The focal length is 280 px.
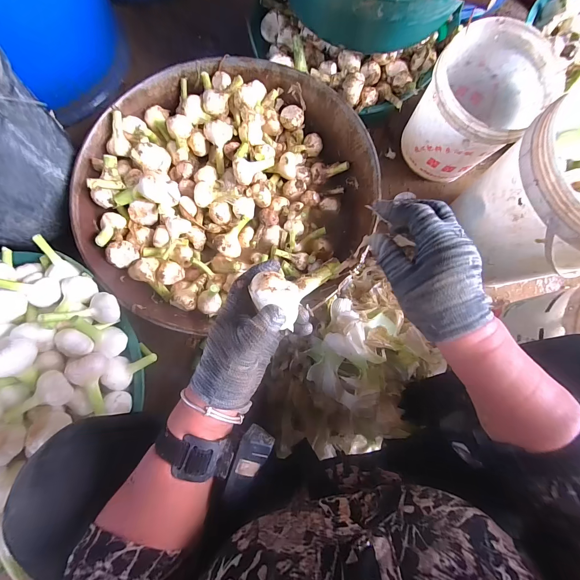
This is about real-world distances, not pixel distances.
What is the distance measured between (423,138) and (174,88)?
624mm

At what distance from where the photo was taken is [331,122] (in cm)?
68.0

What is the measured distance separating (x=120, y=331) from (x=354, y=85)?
73.9cm

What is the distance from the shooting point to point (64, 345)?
468mm

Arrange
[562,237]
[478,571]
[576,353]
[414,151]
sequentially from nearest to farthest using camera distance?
[478,571]
[576,353]
[562,237]
[414,151]

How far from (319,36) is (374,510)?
893mm

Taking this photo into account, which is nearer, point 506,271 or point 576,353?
point 576,353

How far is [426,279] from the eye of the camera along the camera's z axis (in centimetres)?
24.8

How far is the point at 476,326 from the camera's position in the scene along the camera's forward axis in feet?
0.798

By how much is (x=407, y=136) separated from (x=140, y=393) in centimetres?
92.4

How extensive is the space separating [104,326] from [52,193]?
313 millimetres

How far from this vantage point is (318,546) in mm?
214

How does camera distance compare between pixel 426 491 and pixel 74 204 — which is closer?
pixel 426 491

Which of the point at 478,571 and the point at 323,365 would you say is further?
the point at 323,365

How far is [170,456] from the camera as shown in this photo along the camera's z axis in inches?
9.84

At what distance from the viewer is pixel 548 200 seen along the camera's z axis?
451 mm

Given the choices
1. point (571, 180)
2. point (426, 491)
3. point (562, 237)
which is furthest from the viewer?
point (571, 180)

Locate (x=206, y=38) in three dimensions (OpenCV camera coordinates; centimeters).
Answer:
(-28.3, -84.8, 95.8)

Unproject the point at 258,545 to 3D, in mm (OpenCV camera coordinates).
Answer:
(-25, 206, 226)

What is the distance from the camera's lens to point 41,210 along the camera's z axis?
587 millimetres

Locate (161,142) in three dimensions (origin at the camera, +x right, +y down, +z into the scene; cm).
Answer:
(-31.4, -36.0, 69.0)

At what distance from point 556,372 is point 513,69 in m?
0.711

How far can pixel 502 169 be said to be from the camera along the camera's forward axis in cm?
54.8
